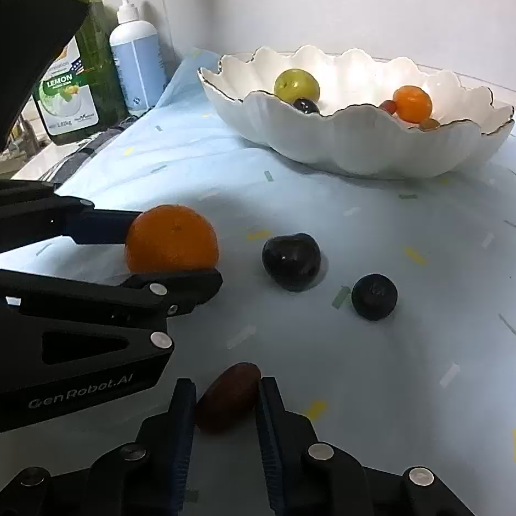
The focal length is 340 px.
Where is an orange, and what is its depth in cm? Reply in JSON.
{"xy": [170, 237], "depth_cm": 15.1}
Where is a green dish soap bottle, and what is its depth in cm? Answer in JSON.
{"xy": [78, 98], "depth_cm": 33.0}
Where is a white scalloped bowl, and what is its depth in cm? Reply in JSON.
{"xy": [352, 137], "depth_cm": 17.1}
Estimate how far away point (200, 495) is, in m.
0.104
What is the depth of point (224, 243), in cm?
19.0
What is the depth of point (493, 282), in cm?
14.6
